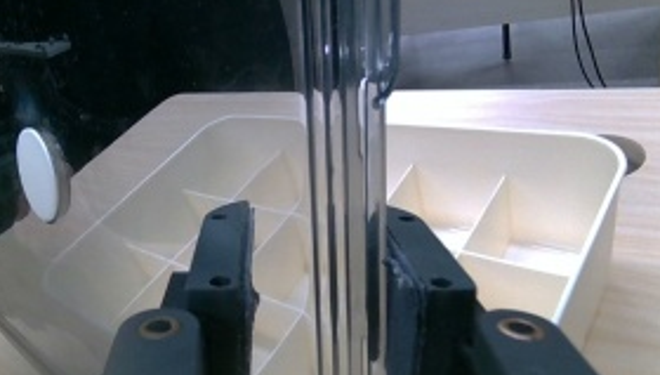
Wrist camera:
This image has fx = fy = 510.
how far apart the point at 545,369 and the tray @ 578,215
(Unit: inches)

9.8 in

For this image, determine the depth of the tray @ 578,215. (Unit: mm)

292 mm

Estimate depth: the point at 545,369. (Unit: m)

0.065 m

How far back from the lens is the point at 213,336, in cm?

7.4 cm

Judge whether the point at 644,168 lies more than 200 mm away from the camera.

yes

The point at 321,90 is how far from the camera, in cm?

7.4 cm

